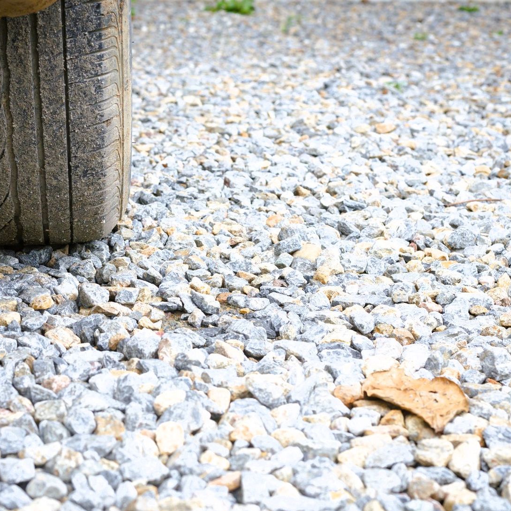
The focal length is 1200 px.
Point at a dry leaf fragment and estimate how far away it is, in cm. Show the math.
Pixel: (418, 396)
Endpoints: (364, 379), (467, 409)
Size in pixels = √((467 - 364)² + (409 - 379)²) = 107 px
Real size ≈ 7.5 cm
Distance = focal length × real size / size in pixels = 1200 × 7.5 / 107 = 84.1 cm
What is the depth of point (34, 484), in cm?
75.7
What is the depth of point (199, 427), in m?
0.817
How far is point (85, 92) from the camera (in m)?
0.948
